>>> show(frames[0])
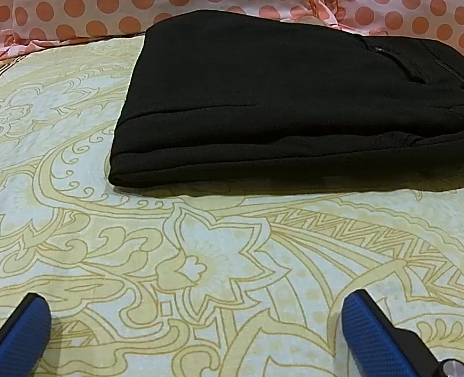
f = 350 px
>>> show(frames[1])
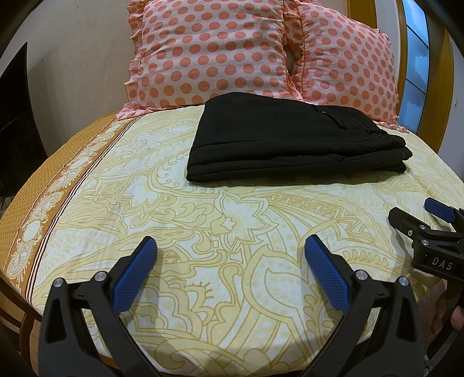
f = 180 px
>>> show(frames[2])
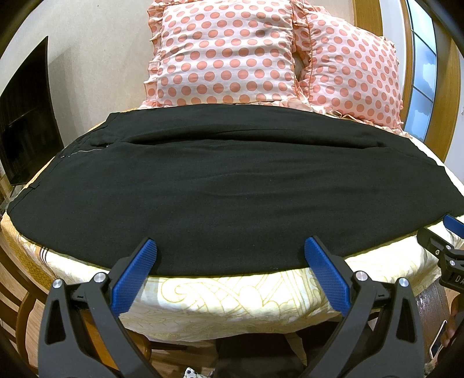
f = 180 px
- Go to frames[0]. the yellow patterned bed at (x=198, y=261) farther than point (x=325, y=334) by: 0.024 meters
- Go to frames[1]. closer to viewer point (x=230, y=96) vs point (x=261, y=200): point (x=261, y=200)
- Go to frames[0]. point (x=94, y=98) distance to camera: 0.244 meters
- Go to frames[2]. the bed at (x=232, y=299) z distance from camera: 0.087 meters
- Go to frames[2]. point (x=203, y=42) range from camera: 0.343 meters
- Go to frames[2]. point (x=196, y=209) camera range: 0.130 meters
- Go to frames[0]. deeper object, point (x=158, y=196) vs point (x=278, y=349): point (x=158, y=196)
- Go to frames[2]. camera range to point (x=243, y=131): 0.228 meters
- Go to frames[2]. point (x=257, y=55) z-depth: 0.361 meters
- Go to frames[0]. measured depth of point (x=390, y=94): 0.218 meters
